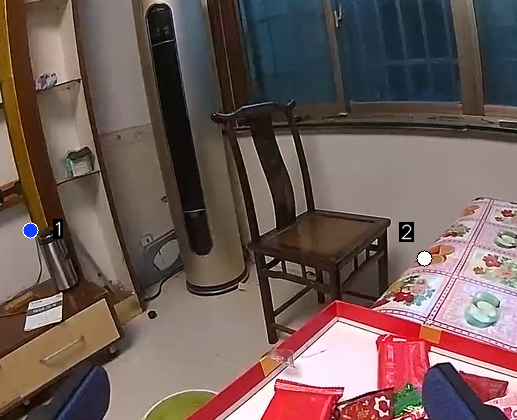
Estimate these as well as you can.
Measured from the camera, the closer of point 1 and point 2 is point 2.
